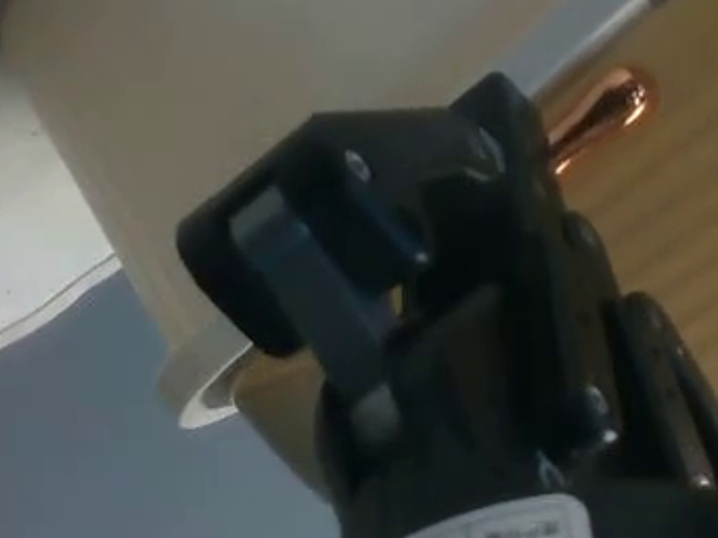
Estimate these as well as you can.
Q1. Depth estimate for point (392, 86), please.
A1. Around 30.7 cm

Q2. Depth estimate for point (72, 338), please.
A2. Around 133.6 cm

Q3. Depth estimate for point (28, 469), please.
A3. Around 131.7 cm

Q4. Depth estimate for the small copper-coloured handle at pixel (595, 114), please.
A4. Around 28.8 cm

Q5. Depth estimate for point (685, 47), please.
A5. Around 28.3 cm

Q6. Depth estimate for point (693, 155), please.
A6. Around 29.4 cm

